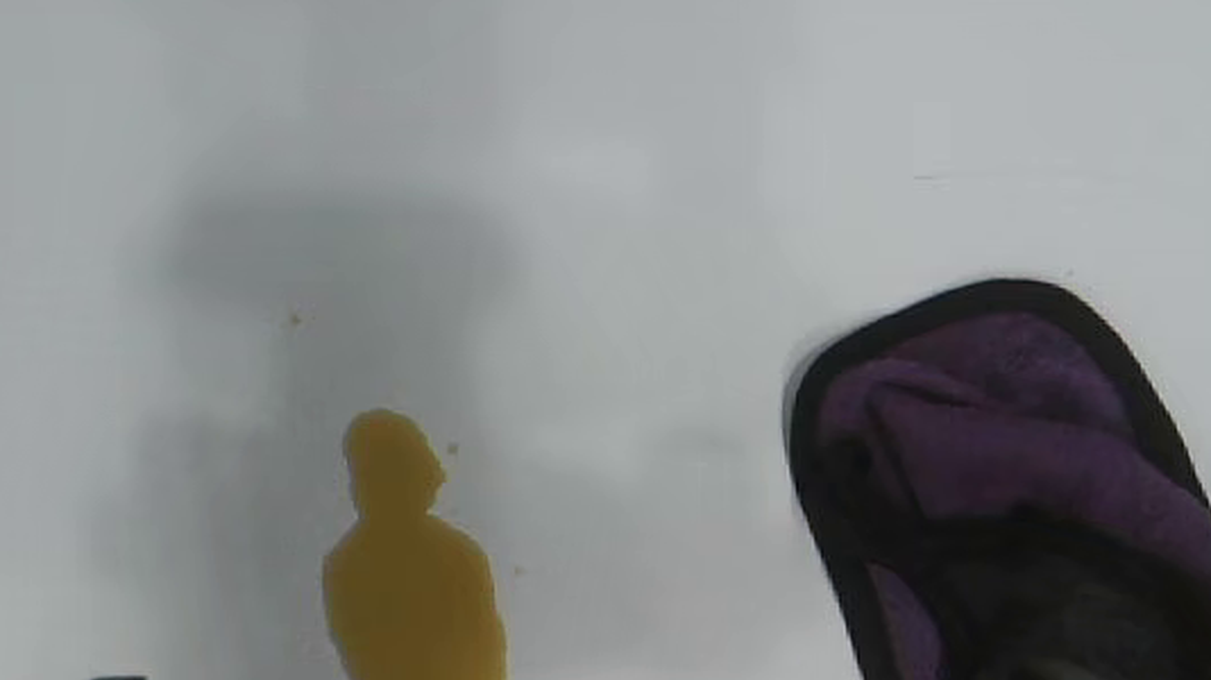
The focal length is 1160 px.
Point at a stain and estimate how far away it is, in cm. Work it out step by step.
Location: (411, 613)
Endpoints: (325, 596), (487, 563)
Size in pixels = √((487 − 325)² + (596 − 563)²) = 165 px
True size ≈ 4.4 cm
Distance from the camera = focal length × true size / size in pixels = 1160 × 4.4 / 165 = 30.9 cm
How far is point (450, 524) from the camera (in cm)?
29.3
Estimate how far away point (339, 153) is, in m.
0.319
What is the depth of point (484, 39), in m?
0.312
